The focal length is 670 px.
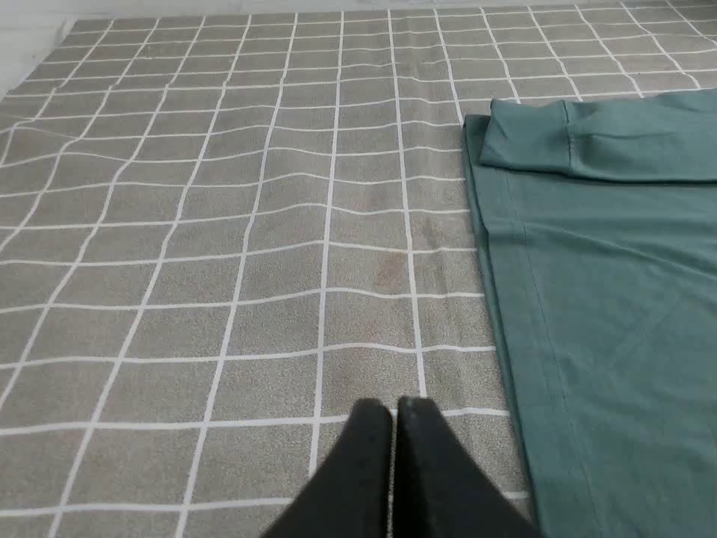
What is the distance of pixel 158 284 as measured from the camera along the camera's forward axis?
368 millimetres

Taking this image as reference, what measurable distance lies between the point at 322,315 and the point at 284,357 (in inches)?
1.25

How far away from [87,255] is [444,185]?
8.58 inches

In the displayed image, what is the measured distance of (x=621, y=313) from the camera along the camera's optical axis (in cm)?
32.7

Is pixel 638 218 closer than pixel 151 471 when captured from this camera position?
No

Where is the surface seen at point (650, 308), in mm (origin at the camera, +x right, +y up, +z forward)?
(144, -19, 329)

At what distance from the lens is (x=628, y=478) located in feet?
0.840

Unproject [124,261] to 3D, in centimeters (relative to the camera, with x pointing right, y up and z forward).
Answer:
(-13.2, 0.4, 38.5)

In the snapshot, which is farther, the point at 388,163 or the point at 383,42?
the point at 383,42

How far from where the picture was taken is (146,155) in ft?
1.586

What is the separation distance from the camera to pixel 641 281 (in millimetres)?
344

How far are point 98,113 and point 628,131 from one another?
1.303ft

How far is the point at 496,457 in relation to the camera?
26.8 cm

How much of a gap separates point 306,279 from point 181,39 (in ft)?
1.331

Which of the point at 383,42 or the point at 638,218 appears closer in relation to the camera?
the point at 638,218

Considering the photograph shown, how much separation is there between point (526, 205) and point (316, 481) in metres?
0.340

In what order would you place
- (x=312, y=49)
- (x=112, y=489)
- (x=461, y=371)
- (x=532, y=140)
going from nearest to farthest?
(x=112, y=489)
(x=461, y=371)
(x=532, y=140)
(x=312, y=49)

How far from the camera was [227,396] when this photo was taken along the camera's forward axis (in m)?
0.302

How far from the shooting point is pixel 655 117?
47.5 cm

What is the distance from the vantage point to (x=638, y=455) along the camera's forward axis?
0.264m

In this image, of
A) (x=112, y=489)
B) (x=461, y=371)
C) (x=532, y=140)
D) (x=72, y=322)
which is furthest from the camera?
(x=532, y=140)

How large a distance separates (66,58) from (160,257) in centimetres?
35.0

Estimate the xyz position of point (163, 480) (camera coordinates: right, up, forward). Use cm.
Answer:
(-7.7, -8.4, 27.0)
